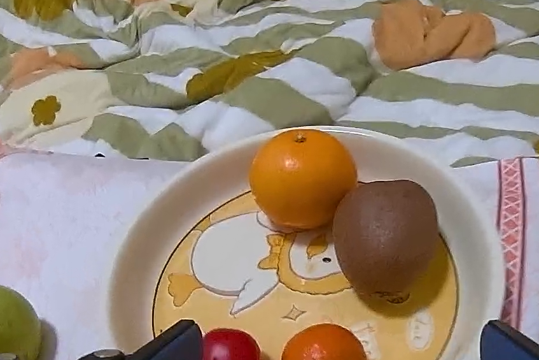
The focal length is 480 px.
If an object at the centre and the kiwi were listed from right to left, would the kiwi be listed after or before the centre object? before
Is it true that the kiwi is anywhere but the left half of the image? yes
